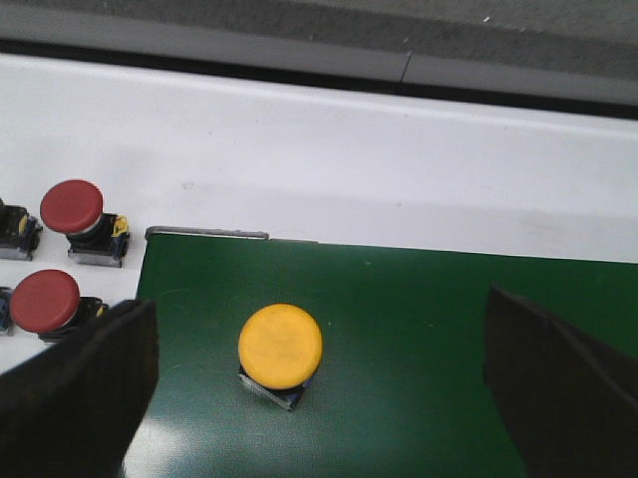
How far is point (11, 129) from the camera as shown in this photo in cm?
41.8

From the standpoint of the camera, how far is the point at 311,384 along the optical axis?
0.286 meters

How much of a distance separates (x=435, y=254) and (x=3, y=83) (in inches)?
15.84

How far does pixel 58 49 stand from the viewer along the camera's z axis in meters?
0.456

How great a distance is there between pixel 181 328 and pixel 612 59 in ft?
1.314

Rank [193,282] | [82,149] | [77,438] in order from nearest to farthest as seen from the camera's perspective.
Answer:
[77,438]
[193,282]
[82,149]

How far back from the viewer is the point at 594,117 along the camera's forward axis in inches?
19.04

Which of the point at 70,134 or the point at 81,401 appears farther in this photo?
the point at 70,134

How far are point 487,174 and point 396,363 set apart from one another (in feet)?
0.728

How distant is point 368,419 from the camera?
0.920 ft

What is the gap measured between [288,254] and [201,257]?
5.5 cm

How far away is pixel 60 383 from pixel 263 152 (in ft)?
1.212

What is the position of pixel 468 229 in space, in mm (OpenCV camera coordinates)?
(126, 11, 416)

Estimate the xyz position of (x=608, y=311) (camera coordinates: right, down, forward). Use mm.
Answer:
(188, 62, 322)

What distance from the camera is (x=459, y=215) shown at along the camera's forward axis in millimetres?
422

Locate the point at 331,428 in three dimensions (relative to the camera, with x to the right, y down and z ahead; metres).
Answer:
(0.006, 0.119, 0.277)

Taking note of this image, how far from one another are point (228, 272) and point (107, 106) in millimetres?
227

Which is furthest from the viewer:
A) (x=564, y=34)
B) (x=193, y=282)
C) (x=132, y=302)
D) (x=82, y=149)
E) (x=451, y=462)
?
(x=82, y=149)

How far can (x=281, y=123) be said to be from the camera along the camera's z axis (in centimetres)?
44.8

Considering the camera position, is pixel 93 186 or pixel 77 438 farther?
pixel 93 186

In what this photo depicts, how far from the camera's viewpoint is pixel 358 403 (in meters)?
0.284

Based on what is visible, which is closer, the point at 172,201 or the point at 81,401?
the point at 81,401

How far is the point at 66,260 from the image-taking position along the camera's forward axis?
1.215ft
